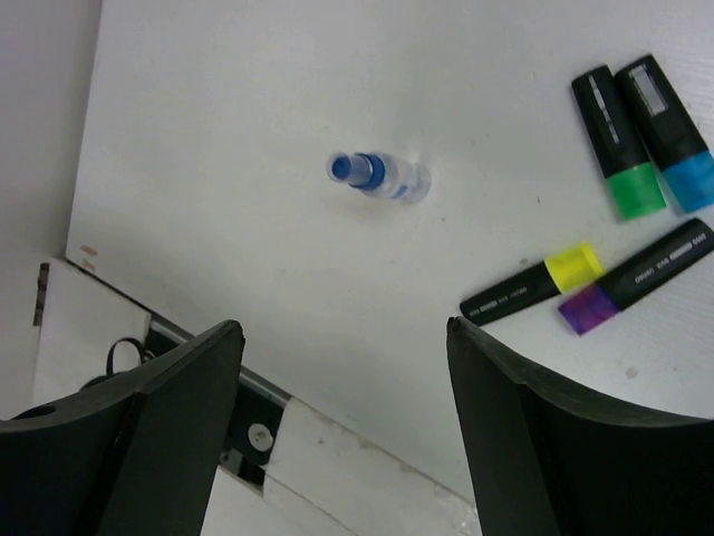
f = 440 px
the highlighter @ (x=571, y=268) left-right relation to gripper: right
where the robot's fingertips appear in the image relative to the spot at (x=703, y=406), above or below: above
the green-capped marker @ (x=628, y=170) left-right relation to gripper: right
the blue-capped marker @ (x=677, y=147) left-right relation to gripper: right
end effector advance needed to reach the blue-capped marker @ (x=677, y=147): 15.3 cm
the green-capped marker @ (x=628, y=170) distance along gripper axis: 15.2 cm
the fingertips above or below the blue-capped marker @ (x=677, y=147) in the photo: below
